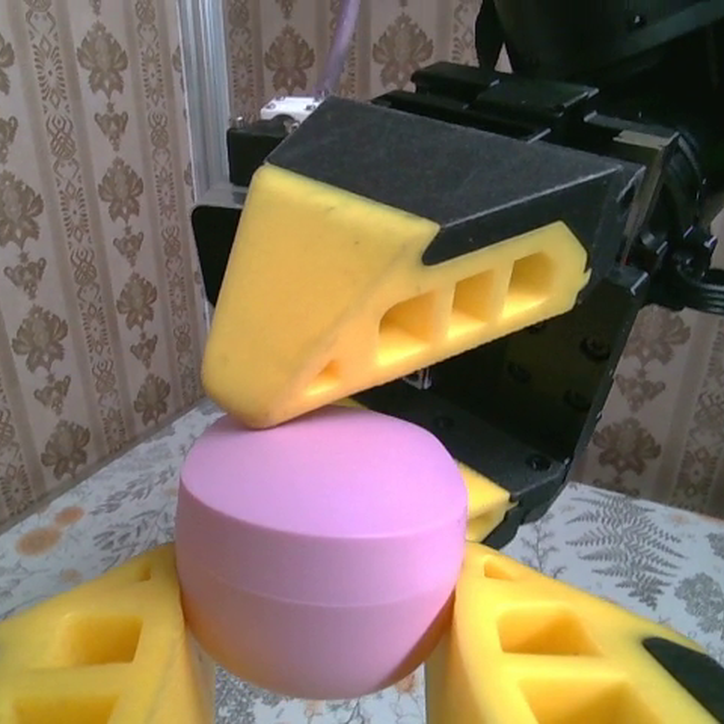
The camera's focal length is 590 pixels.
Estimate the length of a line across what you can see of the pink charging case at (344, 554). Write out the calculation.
Real size: about 3.5 cm
Opposite edges: (176, 541), (460, 563)
Apparent size = sqrt((460 - 176)^2 + (563 - 541)^2) = 285 px
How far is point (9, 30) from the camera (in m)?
0.54
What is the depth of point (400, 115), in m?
0.10
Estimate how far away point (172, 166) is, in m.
0.74
